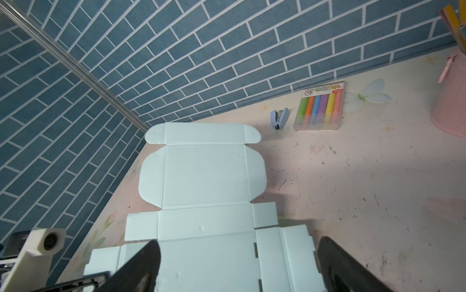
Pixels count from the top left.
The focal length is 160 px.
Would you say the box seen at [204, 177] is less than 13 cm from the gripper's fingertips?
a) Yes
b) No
b

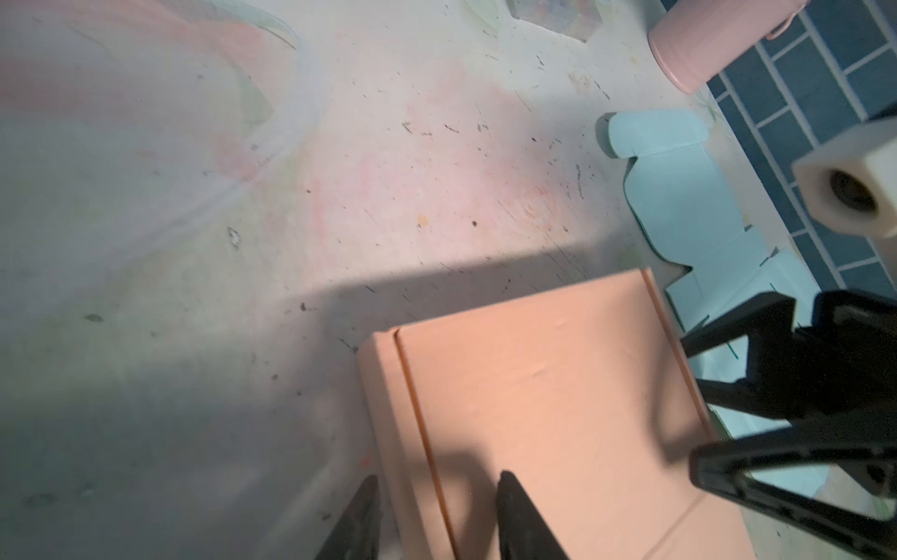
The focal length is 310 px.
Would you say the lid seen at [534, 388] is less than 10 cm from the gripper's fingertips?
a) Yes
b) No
a

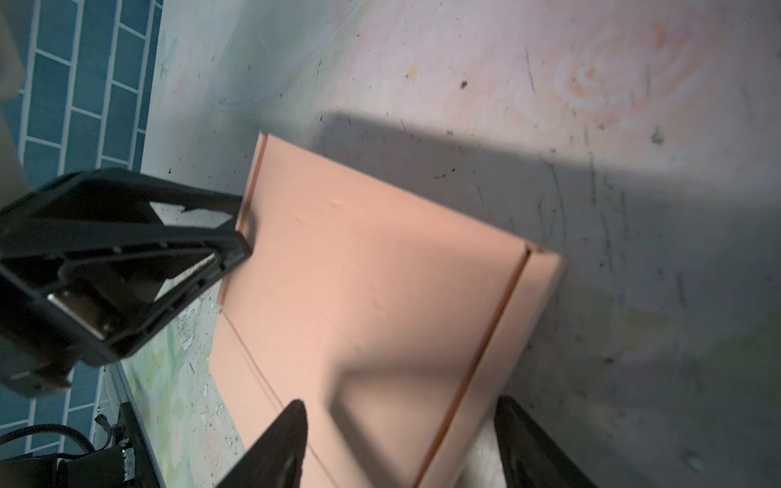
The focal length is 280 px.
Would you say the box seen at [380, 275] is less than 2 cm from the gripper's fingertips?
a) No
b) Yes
a

